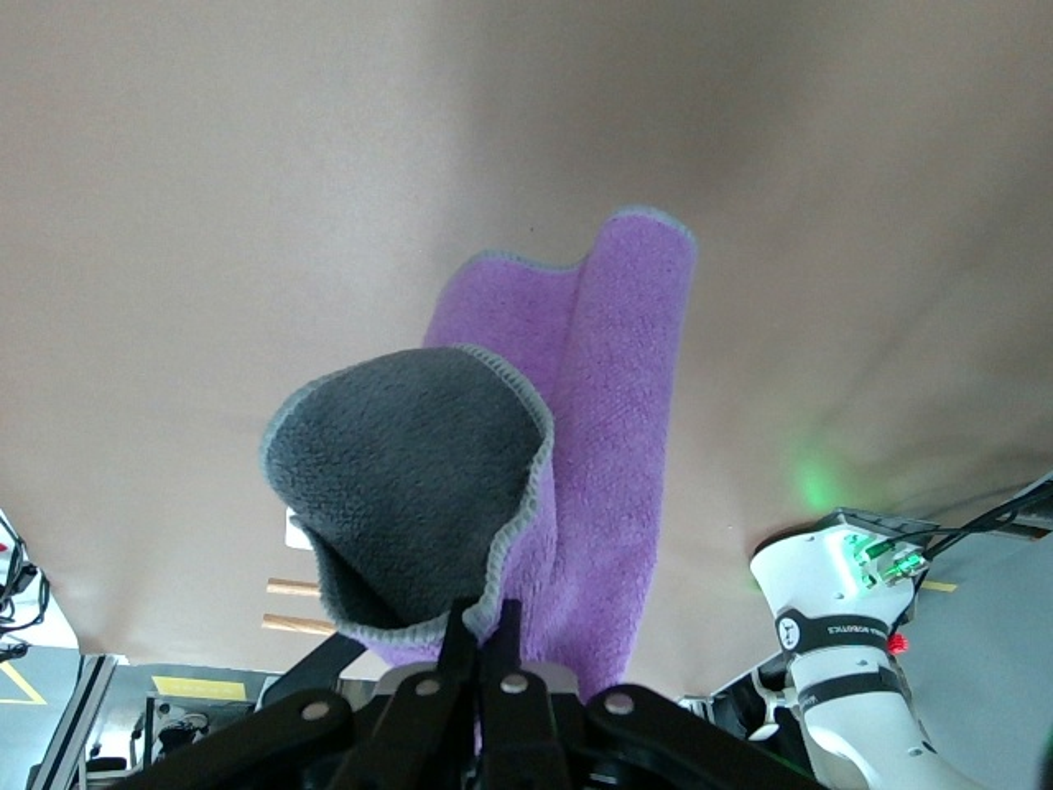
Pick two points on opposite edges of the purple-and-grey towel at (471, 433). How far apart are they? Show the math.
True size ≈ 12.7 cm
Opposite edges: (282, 408), (664, 459)
Size in the image = √((664 - 282)² + (459 - 408)²) = 385 px
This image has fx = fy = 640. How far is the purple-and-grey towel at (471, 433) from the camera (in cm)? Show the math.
Depth = focal length · true size / size in the image = 640 · 12.7 / 385 = 21.1 cm
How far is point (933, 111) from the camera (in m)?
0.423
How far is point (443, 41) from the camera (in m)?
0.389
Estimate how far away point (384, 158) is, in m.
0.443
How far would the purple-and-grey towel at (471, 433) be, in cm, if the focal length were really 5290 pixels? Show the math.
Depth = focal length · true size / size in the image = 5290 · 12.7 / 385 = 174.5 cm
